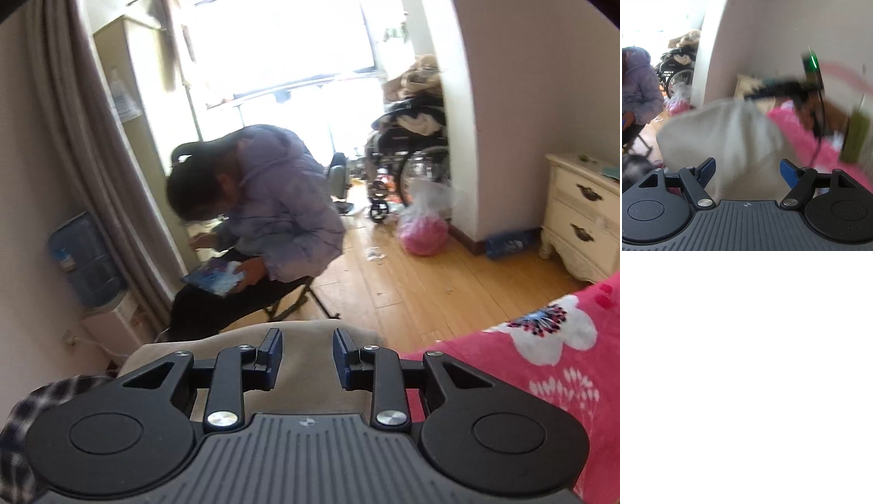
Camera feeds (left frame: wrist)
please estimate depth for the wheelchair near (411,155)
Estimated at 147.4 centimetres.

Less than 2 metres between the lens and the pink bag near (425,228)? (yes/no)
yes

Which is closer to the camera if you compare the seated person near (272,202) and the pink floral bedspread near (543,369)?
The pink floral bedspread is the nearer one.

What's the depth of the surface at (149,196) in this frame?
It's roughly 109.2 centimetres from the lens.

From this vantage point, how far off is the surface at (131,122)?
Around 109.5 centimetres.

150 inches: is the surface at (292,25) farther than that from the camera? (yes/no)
no

